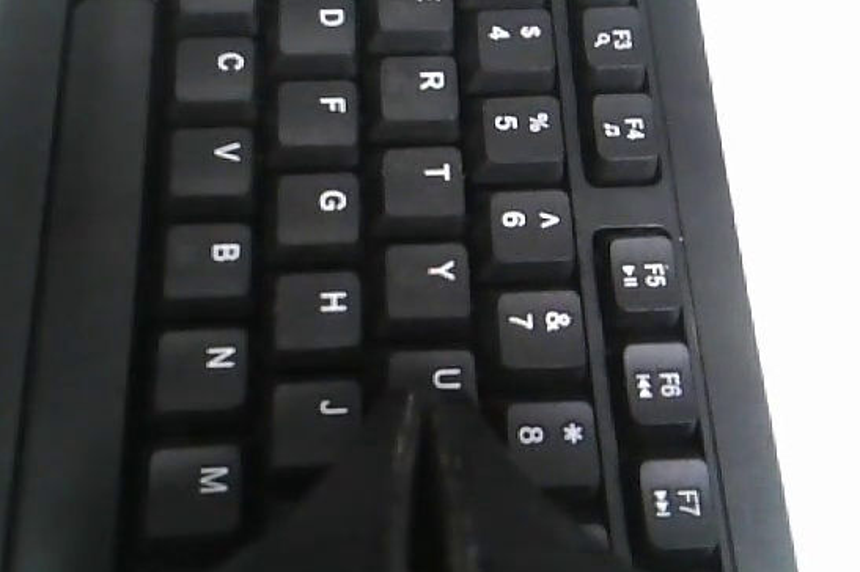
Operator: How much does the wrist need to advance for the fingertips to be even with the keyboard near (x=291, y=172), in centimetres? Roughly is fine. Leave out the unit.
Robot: 4
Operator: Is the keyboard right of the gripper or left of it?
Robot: left
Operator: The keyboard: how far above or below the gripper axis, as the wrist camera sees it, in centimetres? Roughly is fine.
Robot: 4 up
